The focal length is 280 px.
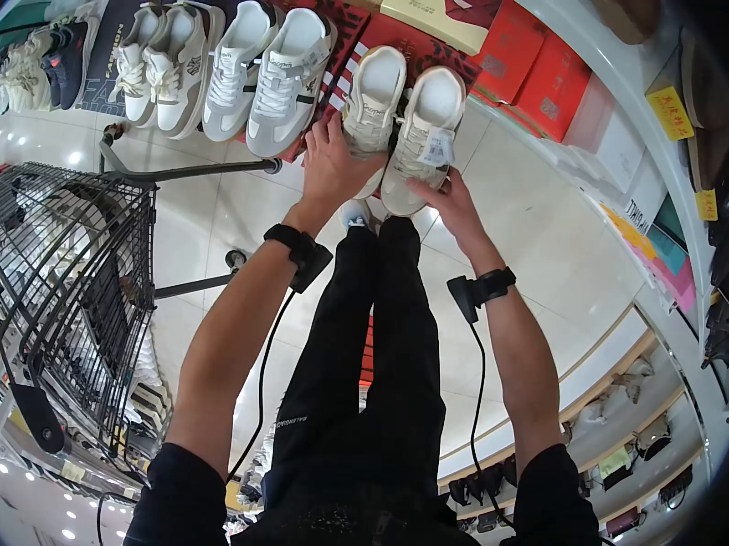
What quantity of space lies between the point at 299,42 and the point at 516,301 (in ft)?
1.474

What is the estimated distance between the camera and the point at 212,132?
37.2 centimetres

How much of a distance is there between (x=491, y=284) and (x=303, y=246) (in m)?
0.251

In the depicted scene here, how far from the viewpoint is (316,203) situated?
317mm

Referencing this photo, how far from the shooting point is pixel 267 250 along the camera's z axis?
11.58 inches

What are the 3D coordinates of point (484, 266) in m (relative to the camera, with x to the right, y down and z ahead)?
(0.166, -0.009, 0.363)

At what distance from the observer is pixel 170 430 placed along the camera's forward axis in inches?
7.55

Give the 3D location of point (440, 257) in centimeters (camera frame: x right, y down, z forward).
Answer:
(30.2, -6.0, 108.9)

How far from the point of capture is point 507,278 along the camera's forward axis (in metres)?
0.350

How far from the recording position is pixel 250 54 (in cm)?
28.0

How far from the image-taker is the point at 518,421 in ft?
0.943

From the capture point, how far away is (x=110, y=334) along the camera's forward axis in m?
0.399

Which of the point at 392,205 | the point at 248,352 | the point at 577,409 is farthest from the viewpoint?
the point at 577,409

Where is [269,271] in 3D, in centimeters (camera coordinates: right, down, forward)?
(-10.0, -0.1, 28.8)

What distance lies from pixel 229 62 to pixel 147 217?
0.449 m

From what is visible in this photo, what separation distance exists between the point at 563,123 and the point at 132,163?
159.3cm

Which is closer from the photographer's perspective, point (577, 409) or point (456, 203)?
point (456, 203)

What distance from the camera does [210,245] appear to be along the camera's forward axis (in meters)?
1.098

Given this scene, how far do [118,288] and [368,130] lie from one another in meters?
0.584

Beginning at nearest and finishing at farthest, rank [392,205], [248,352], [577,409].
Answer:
1. [248,352]
2. [392,205]
3. [577,409]

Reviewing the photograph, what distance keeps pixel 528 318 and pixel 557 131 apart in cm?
55.4
